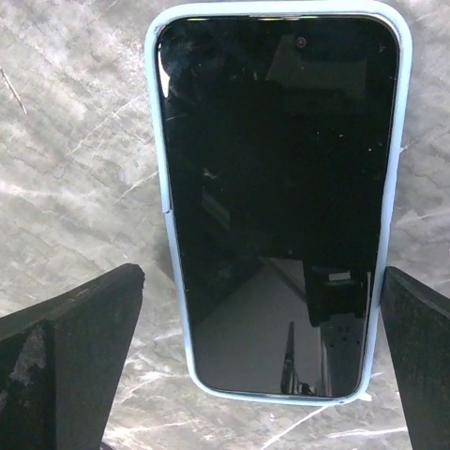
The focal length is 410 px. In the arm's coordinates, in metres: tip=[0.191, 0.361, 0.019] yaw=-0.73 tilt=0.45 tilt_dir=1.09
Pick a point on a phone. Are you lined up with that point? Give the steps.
Phone: pixel (278, 75)
Where the gripper would land: (259, 268)
Offset right in the image ≈ 0.008 m
Offset up in the image ≈ 0.069 m
Image right, in the arm's axes = (cos(yaw), sin(yaw)) = (cos(-0.73), sin(-0.73)) = (0.745, -0.667)
Image up, in the arm's axes = (-sin(yaw), cos(yaw)) = (0.667, 0.745)
Move = offset right × image right + offset up × image up = 0.008 × (0.745, -0.667) + 0.069 × (0.667, 0.745) = (0.052, 0.046) m
Goal = tip + move = (0.191, 0.361) + (0.052, 0.046) = (0.243, 0.407) m
Distance to move = √(0.052² + 0.046²) = 0.069 m
Lined up (within 0.02 m)? 0.069 ≥ 0.02, so no
